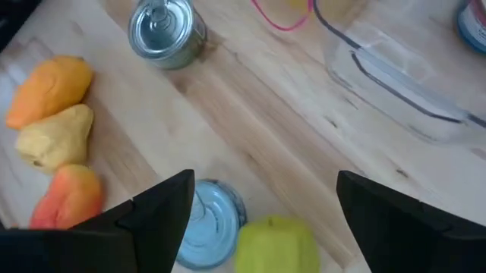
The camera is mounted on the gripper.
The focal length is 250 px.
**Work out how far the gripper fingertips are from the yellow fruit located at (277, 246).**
0.102 m.

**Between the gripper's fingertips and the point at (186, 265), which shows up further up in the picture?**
The gripper's fingertips.

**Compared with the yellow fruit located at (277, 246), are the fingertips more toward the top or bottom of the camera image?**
Top.

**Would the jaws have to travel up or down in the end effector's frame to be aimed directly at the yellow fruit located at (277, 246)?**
Down.

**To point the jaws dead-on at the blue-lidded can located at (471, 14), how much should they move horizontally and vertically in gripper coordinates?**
Right by 0.175 m / up by 0.079 m.

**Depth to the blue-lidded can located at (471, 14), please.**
0.200 m.

